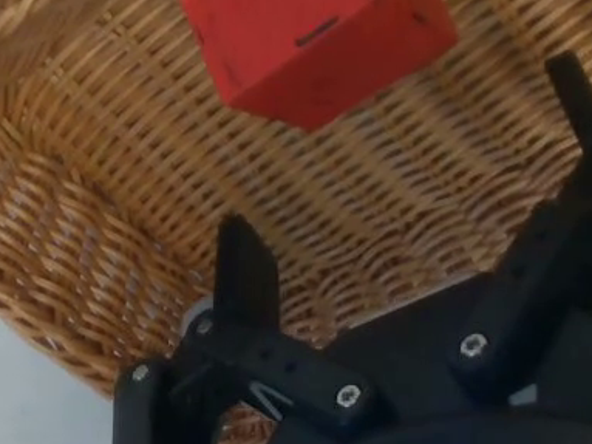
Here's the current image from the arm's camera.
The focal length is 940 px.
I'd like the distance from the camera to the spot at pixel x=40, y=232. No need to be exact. 0.33 m
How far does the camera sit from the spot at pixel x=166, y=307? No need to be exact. 0.36 m
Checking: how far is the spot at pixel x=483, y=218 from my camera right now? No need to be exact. 0.34 m
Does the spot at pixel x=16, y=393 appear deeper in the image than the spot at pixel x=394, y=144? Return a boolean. true
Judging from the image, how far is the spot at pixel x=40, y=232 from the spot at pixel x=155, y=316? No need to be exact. 0.05 m
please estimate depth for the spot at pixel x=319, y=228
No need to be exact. 0.36 m
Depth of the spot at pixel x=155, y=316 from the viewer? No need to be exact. 0.35 m
